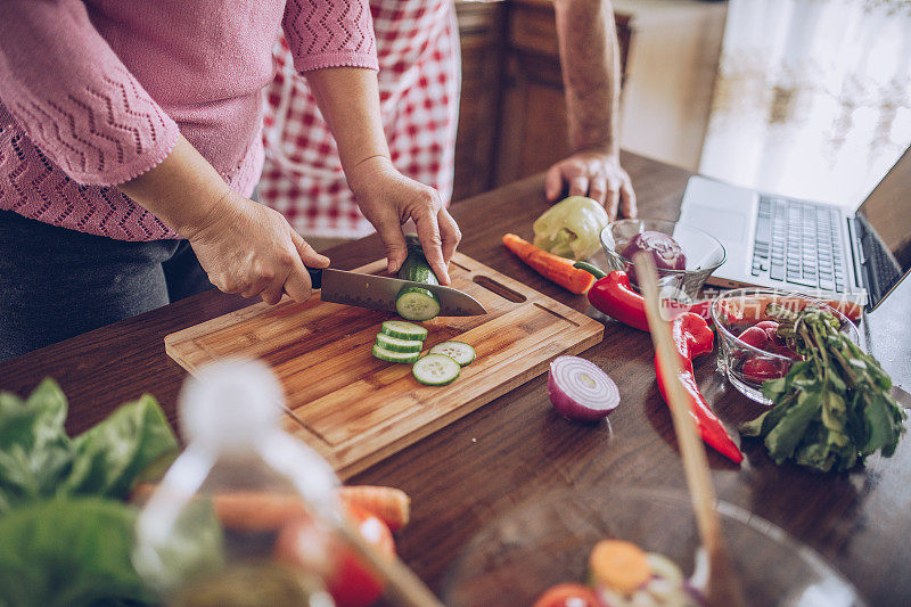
Operator: Is the sliced cucumber pile at pixel (x=411, y=346) in front of the laptop keyboard at pixel (x=798, y=244), as seen from the camera? True or false?
Robot: true
Operator: Could you estimate how far the orange carrot at pixel (x=293, y=506) is from the camera? Say it as you would aloud.
Robot: fifty-six centimetres
Operator: In this picture, how far from the camera is the clear glass bowl at pixel (x=751, y=318)? Say it as you would aloud.
Robot: ninety-one centimetres
Operator: Camera distance of the point at (x=152, y=286)? Say it as you would aloud.
Robot: one hundred two centimetres
Operator: How far away does the kitchen knife at pixel (x=386, y=293) sit from the point where this was shot? Say it as you would aloud.
Robot: ninety-four centimetres
Operator: What's the camera's distance to the point at (x=27, y=199)? Say it as you would aloud.
Robot: eighty-nine centimetres
